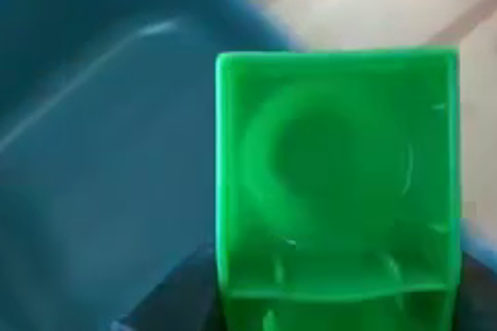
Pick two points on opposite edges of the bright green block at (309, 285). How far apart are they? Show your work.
True span ≈ 3.1 cm
Edge pixels: (220, 285), (456, 285)
Span in the image = 456 - 220 = 236 px
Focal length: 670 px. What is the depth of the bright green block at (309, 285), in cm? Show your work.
Depth = focal length × true span / span in the image = 670 × 3.1 / 236 = 8.8 cm
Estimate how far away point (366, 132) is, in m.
0.08
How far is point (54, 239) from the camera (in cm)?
24.4
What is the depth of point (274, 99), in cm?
8.3
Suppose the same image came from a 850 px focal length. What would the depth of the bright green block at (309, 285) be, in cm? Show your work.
Depth = focal length × true span / span in the image = 850 × 3.1 / 236 = 11.2 cm
